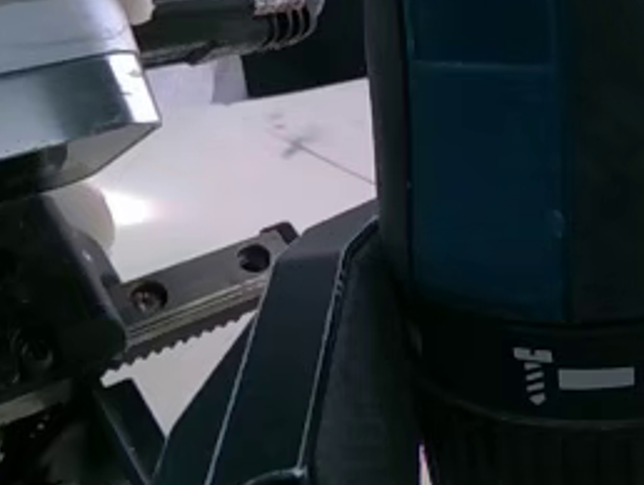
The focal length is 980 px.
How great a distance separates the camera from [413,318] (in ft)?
0.28

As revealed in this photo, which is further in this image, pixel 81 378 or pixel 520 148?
pixel 81 378

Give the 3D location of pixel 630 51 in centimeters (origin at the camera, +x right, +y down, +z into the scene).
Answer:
(2.2, -1.3, 6.6)

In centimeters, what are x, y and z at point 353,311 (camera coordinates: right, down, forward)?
(0.3, 0.5, 7.9)

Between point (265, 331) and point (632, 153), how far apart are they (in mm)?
31

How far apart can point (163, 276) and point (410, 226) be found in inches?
3.75

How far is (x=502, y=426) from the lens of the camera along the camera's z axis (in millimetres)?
83

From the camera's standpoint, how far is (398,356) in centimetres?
8.9

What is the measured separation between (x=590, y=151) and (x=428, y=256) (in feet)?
0.06

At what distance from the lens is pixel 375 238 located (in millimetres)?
90

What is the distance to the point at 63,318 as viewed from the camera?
0.15 metres

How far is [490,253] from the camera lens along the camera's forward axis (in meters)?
0.08

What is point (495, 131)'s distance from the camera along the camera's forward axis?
73 mm

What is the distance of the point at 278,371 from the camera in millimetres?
71

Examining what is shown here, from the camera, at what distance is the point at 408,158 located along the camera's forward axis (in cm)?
8.0

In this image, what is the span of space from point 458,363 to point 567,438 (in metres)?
0.01

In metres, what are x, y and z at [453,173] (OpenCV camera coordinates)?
(0.010, -0.005, 0.077)
